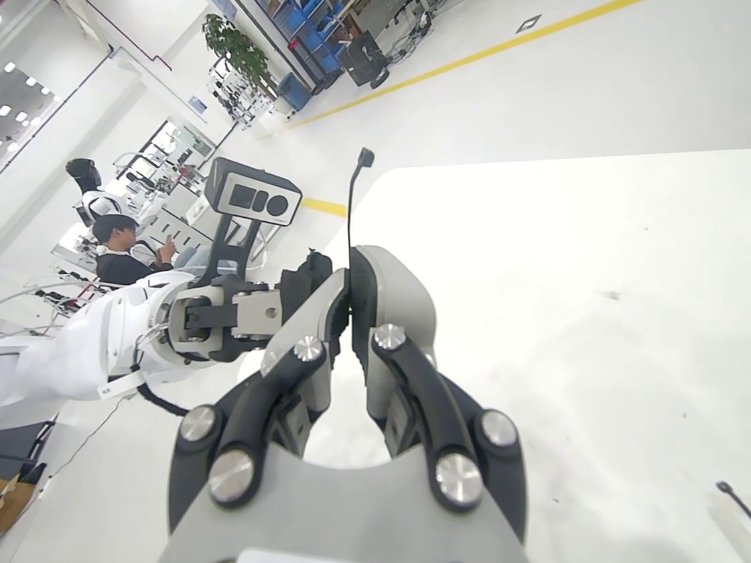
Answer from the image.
Q1. Which half of a mirrored copy of this photo contains the potted plant, left or right?
A1. right

Q2. The potted plant would linger in the frame longest under a pan in which direction, right or left?
A2. left

